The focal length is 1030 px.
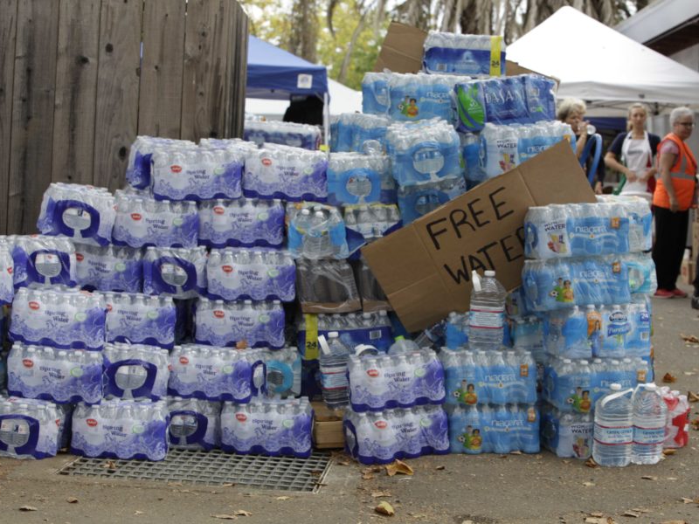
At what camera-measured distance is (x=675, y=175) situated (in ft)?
39.7

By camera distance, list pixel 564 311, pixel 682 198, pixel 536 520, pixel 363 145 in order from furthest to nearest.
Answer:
pixel 682 198
pixel 363 145
pixel 564 311
pixel 536 520

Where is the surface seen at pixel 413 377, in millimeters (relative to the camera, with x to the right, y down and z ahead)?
(373, 673, 5968)

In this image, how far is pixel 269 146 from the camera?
6.84 meters

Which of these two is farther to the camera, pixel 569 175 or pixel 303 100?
pixel 303 100

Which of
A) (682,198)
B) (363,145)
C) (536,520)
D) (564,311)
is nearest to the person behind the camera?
(536,520)

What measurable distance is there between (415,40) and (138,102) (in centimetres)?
218

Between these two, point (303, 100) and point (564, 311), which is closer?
point (564, 311)

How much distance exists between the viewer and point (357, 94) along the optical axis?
26.6 m

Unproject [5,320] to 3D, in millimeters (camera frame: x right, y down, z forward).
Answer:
(-2056, 347, 6144)

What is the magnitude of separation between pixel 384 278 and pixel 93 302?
1808 mm

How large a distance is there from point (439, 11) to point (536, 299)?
2781 cm

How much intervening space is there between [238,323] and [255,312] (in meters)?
0.12

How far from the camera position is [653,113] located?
21083 millimetres

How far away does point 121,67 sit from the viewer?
23.6 feet

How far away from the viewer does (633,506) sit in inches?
205

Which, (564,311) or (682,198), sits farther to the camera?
(682,198)

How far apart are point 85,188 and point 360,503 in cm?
282

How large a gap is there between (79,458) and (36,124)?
2524mm

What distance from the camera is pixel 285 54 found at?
1630 cm

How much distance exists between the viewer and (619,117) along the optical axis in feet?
69.8

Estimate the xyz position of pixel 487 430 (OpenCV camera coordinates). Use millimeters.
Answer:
(824, 1007, 6147)

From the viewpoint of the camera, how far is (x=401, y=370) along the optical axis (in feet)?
19.5
